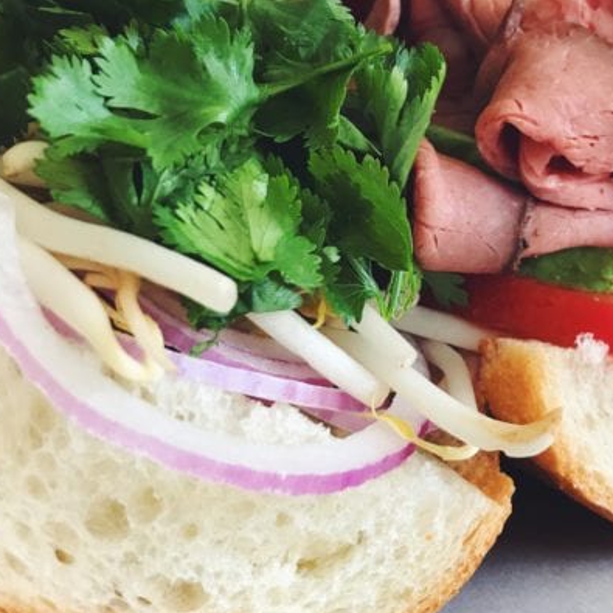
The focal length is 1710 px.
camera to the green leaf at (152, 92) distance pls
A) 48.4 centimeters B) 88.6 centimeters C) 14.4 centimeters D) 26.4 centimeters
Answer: D
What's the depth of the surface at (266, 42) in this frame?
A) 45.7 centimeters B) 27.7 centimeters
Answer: B
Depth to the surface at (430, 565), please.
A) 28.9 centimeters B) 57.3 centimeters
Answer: A
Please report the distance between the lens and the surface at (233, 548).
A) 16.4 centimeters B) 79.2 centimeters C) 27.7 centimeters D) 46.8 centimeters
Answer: C
